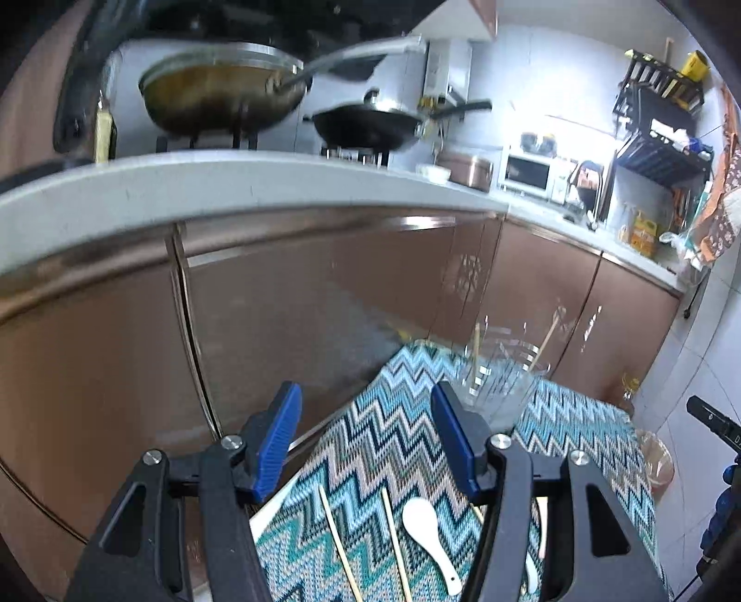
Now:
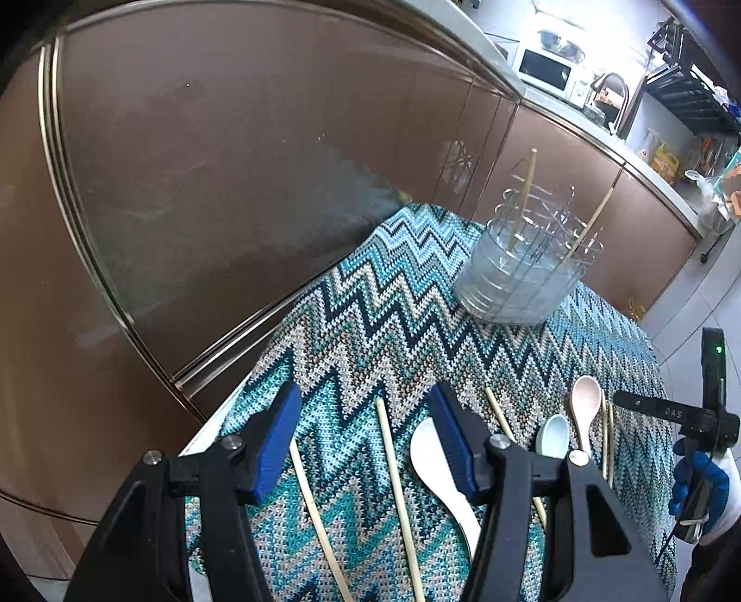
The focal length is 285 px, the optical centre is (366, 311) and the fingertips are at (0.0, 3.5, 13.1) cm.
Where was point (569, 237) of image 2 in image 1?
[526, 360]
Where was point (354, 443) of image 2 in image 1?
[367, 514]
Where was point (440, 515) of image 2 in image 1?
[424, 557]
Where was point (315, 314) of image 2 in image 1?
[341, 437]
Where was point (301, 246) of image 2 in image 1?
[327, 386]
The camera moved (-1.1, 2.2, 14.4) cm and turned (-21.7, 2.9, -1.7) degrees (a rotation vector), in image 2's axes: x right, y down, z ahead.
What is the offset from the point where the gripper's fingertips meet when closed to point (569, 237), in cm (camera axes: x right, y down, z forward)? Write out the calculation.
Match in image 1: (526, 360)
Lens distortion: too large to triangulate
Depth by eye ~ 22.9 cm
Right of the camera ~ 20.7 cm
Down from the camera ~ -7.5 cm
Offset = (right, down, depth) - fingertips = (20.7, -7.5, 22.9) - (0.0, 3.5, 13.1) = (20.7, -11.0, 9.8) cm
Between the fingers? no
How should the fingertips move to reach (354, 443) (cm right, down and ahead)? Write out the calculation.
Match in image 1: (367, 514)
Lens distortion: too large to triangulate
Depth by eye ~ 19.1 cm
Right of the camera ~ -0.9 cm
Down from the camera ~ 9.5 cm
Offset = (right, down, depth) - fingertips = (-0.9, 9.5, 19.1) - (0.0, 3.5, 13.1) = (-0.9, 6.0, 6.0) cm
Between the fingers? no
